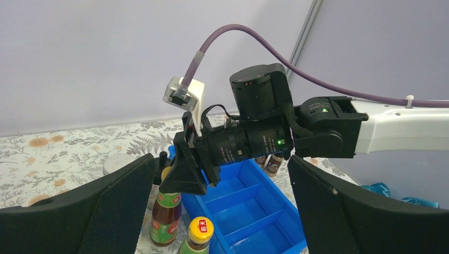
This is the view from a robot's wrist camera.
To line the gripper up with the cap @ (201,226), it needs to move 2.9 centimeters to the left.
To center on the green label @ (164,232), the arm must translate left.
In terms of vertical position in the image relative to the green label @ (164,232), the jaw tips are further up.
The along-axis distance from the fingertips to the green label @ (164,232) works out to 3.9 centimeters.
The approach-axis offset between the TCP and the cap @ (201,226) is 1.3 centimeters.
